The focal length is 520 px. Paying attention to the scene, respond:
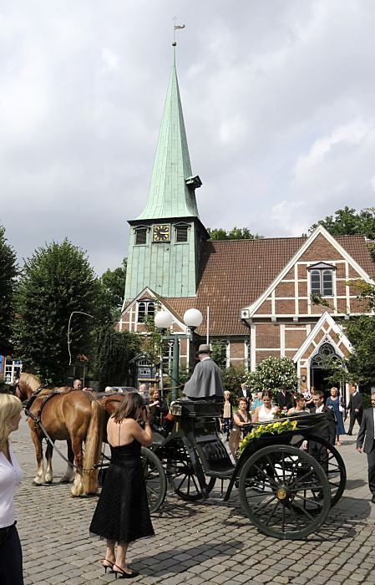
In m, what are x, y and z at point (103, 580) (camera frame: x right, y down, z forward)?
(-0.72, 2.46, 4.47)

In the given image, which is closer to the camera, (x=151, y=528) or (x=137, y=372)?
(x=151, y=528)

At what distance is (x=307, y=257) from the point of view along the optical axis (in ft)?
102

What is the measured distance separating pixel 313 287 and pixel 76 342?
45.7 ft

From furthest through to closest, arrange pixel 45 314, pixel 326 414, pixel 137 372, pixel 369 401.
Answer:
pixel 137 372, pixel 45 314, pixel 369 401, pixel 326 414

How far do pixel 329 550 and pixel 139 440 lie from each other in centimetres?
246

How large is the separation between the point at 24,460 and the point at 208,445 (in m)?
6.14

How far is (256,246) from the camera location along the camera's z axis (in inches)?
1594

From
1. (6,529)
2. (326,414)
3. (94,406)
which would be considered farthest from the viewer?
(94,406)

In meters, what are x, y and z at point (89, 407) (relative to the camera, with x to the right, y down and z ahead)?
(-1.52, 1.79, 8.14)

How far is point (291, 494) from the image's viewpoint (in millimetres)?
5828

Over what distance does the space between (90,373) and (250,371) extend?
13155mm

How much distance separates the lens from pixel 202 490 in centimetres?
687

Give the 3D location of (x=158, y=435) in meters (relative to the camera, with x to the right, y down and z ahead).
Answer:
(-0.42, 2.05, 7.48)

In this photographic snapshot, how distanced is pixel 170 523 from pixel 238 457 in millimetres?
1154

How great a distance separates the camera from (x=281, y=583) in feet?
14.8

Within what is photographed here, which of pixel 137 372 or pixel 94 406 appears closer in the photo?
pixel 94 406

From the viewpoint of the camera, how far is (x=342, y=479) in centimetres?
671

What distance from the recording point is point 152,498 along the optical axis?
677cm

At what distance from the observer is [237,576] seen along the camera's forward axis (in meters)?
4.67

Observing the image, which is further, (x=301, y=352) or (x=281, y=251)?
(x=281, y=251)

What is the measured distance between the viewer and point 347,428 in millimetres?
21484

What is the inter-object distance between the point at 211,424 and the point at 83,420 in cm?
208
